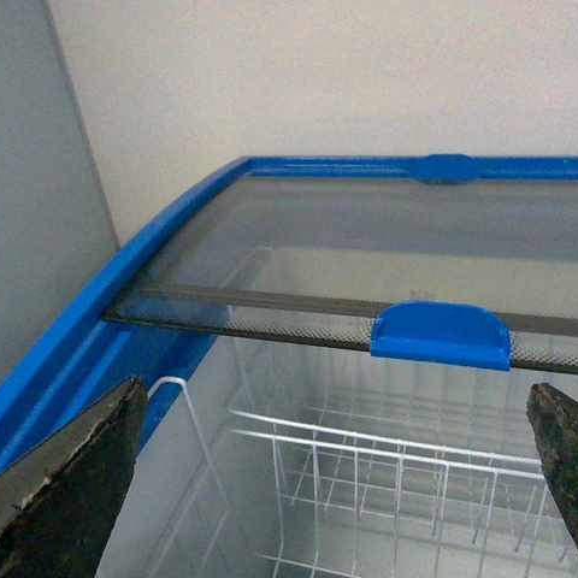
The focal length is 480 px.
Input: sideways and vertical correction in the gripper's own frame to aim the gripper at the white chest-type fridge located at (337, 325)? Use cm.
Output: Right: 2.0 cm, down: 10.3 cm.
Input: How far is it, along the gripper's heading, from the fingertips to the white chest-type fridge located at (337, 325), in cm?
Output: 18.2 cm.
